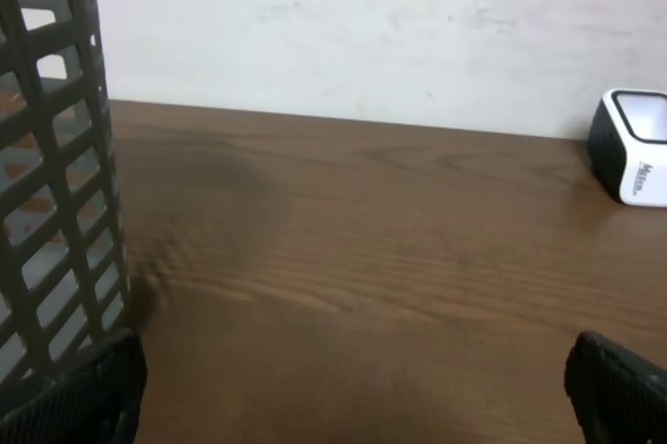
1. How much more must the gripper move forward for its fingers to be level with the grey basket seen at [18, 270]?
[1] 6.1 centimetres
[2] 4.2 centimetres
[3] 8.8 centimetres
[1]
2. What left-right shift would put the TCP in line with the grey basket?
[1] 12.0 centimetres to the right
[2] 12.0 centimetres to the left
[2]
